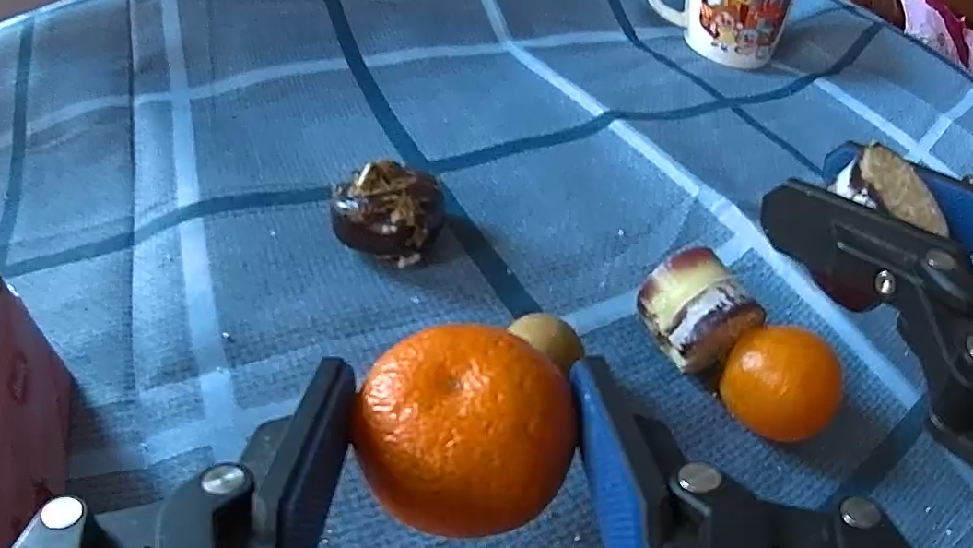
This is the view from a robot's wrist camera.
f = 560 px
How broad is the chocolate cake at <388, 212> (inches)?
1.6
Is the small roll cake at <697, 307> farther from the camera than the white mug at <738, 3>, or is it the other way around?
white mug
